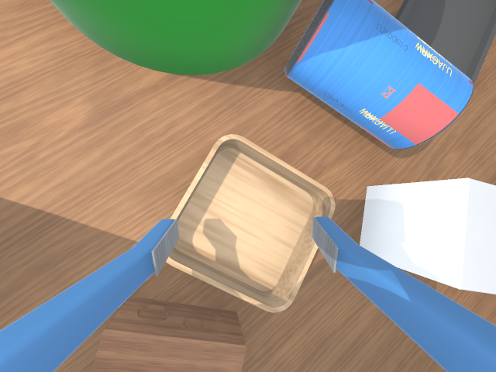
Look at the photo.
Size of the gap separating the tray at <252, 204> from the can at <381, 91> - 2.5 inches
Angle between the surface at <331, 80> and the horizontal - 74°
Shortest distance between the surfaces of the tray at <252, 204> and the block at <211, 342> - 0.8 inches
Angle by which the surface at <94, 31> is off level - 84°
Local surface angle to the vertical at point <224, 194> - 90°
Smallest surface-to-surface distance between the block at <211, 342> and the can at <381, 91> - 7.0 inches
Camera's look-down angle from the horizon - 78°
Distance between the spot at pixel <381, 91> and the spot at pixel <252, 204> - 4.8 inches
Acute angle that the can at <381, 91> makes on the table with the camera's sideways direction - 29°
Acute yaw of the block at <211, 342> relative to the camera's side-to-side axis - 14°
